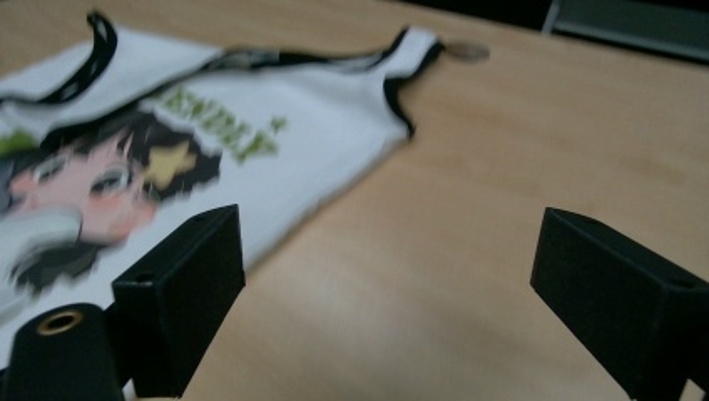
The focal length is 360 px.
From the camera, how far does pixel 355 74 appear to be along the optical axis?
309 millimetres

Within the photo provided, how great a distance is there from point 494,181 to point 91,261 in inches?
9.29

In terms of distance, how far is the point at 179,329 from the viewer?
2.58 inches

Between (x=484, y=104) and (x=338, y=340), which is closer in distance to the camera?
(x=338, y=340)

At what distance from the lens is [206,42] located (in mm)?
379

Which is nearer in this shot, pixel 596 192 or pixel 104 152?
pixel 596 192

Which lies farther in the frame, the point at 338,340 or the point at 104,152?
the point at 104,152

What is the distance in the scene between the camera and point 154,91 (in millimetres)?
300

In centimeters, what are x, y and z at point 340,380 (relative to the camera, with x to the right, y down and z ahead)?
(-0.6, 7.5, 15.1)

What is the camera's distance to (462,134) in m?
0.27

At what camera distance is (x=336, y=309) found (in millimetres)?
173

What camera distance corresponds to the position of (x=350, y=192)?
0.23 metres

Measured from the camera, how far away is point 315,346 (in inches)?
6.33

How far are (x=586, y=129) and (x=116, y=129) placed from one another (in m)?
0.35

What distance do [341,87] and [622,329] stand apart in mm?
259

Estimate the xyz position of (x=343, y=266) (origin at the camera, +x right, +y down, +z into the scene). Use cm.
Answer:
(-0.5, 3.5, 19.0)

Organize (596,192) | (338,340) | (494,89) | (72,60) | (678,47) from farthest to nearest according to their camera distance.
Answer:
(678,47) → (72,60) → (494,89) → (596,192) → (338,340)

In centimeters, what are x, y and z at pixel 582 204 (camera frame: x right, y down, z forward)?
(14.0, 0.3, 22.0)

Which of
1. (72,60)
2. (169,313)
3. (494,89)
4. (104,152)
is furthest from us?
(72,60)

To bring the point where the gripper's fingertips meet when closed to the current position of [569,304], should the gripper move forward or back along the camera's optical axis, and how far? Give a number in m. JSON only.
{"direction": "back", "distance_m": 0.028}

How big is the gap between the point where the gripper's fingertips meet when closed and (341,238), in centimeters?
9.3

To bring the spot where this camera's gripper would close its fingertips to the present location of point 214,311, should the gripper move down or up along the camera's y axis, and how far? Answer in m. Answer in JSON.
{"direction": "down", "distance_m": 0.018}

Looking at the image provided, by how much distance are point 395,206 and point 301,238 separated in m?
0.06

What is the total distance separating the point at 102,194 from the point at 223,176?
0.07 m

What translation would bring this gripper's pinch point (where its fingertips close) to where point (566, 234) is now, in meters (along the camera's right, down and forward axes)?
(0.041, 0.002, -0.028)

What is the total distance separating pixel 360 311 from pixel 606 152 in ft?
0.69

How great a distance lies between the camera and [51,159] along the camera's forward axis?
0.801ft
